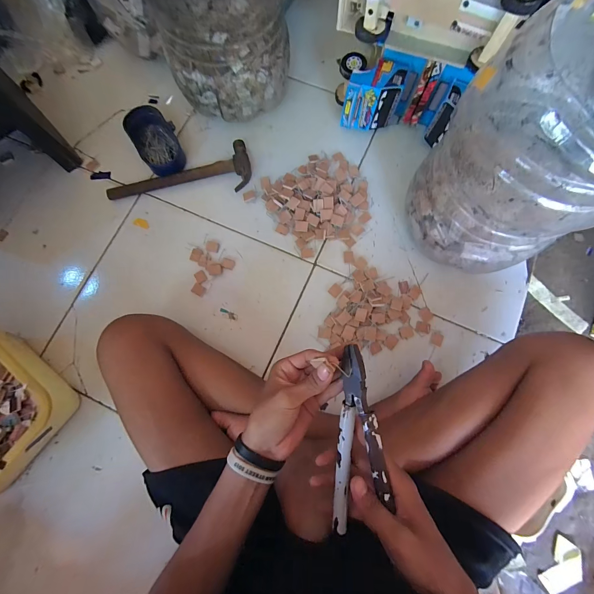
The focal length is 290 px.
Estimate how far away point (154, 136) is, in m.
0.597
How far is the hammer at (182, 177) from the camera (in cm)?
60.9
